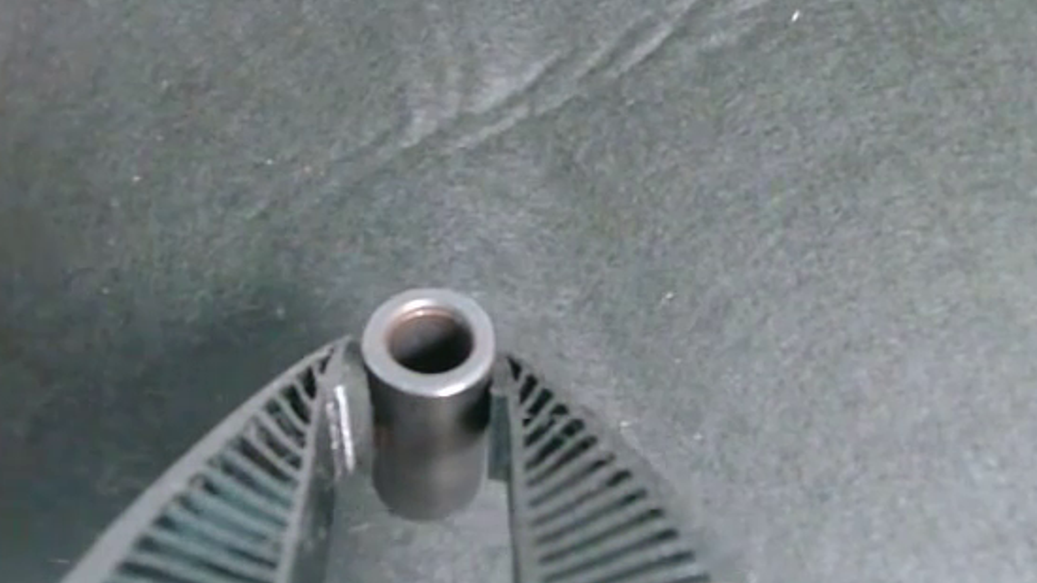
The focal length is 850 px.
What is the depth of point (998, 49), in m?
0.196
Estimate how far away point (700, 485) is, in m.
0.179
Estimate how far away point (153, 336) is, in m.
0.197
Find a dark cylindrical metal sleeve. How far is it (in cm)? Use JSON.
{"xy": [427, 446], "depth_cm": 12.7}
